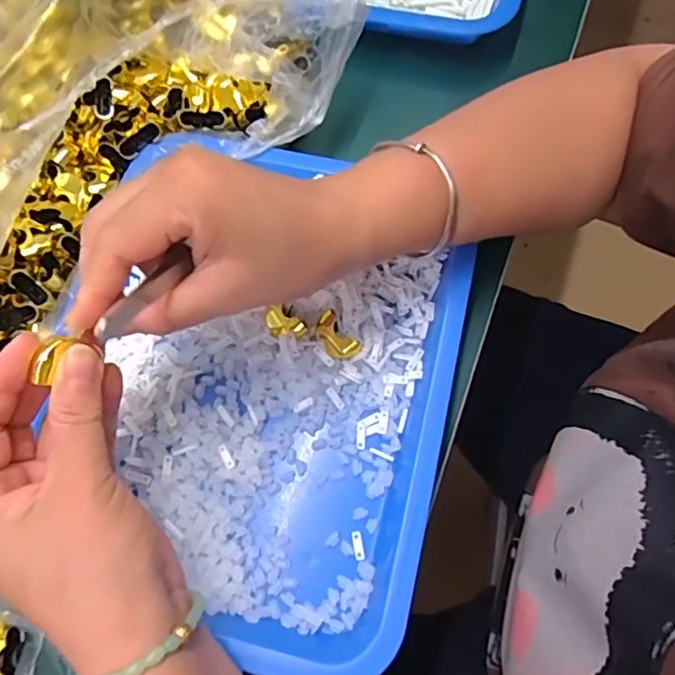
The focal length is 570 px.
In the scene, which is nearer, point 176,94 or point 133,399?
point 133,399

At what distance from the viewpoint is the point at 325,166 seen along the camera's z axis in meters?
0.36

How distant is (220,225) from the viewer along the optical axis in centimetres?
22.5

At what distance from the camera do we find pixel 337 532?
304 mm

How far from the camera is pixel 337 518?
12.10 inches

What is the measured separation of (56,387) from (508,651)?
0.26 m

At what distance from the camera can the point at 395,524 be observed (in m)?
0.30

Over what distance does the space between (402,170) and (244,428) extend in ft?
0.53

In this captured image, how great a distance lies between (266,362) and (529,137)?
0.19 m

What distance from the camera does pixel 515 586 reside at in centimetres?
32.2

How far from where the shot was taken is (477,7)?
0.43 m

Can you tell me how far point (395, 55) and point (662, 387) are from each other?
29.0cm

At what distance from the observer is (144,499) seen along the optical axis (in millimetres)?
309

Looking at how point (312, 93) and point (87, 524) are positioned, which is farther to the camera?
point (312, 93)

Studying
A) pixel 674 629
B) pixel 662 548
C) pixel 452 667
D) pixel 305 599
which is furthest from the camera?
pixel 452 667

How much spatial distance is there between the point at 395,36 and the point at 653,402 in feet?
0.98

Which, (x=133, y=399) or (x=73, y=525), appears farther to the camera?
(x=133, y=399)

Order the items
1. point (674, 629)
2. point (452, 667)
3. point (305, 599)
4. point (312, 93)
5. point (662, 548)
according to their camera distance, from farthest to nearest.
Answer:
1. point (452, 667)
2. point (312, 93)
3. point (305, 599)
4. point (662, 548)
5. point (674, 629)

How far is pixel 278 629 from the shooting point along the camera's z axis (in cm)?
28.5

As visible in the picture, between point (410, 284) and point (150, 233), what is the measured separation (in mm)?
168

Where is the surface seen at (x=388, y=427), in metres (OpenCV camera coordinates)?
(0.029, 0.050, 0.321)

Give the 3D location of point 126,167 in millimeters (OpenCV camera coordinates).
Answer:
(-137, -110, 371)

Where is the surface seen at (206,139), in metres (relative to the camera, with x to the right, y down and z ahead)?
(-0.085, -0.128, 0.370)
